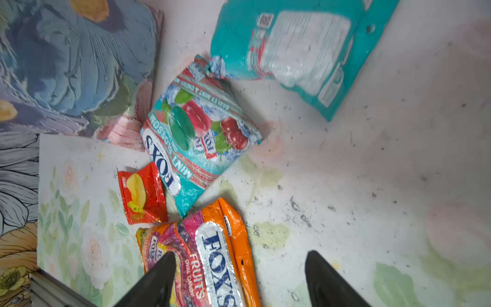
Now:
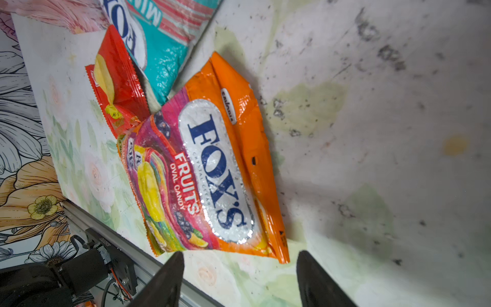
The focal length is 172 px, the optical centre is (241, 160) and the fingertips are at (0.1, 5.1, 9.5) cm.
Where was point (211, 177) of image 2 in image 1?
[215, 272]
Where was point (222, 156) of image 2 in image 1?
[223, 259]
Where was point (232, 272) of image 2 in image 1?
out of view
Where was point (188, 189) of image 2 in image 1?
[197, 280]
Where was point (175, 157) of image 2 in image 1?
[189, 255]
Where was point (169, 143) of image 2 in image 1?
[187, 245]
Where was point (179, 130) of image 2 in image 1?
[195, 239]
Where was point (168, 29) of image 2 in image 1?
[195, 181]
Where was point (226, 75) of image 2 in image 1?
[227, 210]
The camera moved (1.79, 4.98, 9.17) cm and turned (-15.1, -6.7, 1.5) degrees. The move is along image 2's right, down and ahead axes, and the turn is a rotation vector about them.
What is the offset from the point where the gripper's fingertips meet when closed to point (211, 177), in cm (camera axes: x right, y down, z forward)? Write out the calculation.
Same point in image 1: (215, 272)
Lens distortion: small, but non-square pixels can throw off triangulation
Depth by eye ~ 11.7 cm
Right of the camera = (x - centre x) * depth / focal length = (211 - 241) * 11.7 / 172 = -2.0 cm
Down from the camera = (y - centre y) * depth / focal length = (177 - 160) * 11.7 / 172 = 1.2 cm
Offset = (right, down, depth) - fingertips = (-2.0, 1.2, 11.7) - (0.1, 5.1, 9.5) = (-2.1, -3.9, 2.2) cm
Is that point where the fingertips would close? no
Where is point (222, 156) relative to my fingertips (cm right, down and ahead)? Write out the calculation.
Same point in image 1: (223, 259)
Lens distortion: small, but non-square pixels can throw off triangulation
Depth by eye ~ 11.1 cm
Right of the camera = (x - centre x) * depth / focal length = (222 - 241) * 11.1 / 172 = -1.2 cm
Down from the camera = (y - centre y) * depth / focal length = (156 - 160) * 11.1 / 172 = -0.3 cm
Offset = (right, down, depth) - fingertips = (-1.2, -0.3, 11.1) - (0.1, 5.1, 9.5) = (-1.3, -5.4, 1.6) cm
Is that point where the fingertips would close? no
